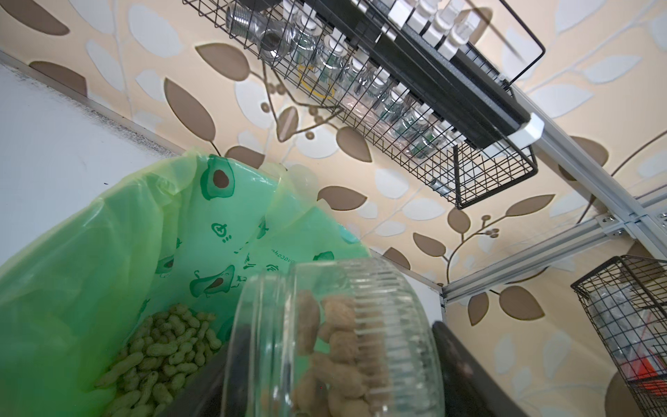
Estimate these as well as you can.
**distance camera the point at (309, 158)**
About 47.5 cm.

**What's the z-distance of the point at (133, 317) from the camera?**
Depth: 24.9 cm.

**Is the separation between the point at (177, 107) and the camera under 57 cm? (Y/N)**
Y

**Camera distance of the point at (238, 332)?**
Roughly 8.3 cm from the viewpoint.

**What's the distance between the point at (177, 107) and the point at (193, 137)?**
Straight line: 5.6 cm.

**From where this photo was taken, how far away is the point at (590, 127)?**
It's 36.7 cm away.

